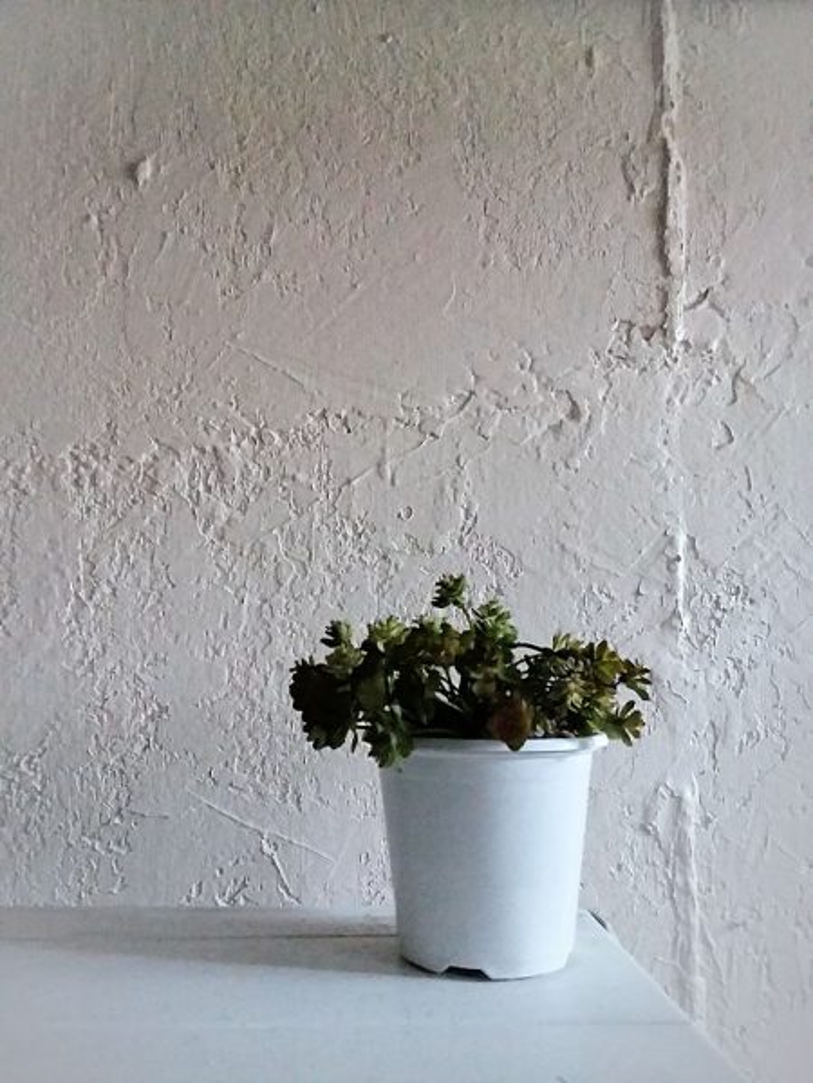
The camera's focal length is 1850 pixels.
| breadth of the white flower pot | 11.6 cm |
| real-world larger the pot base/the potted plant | the potted plant |
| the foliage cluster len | 18.5 cm |
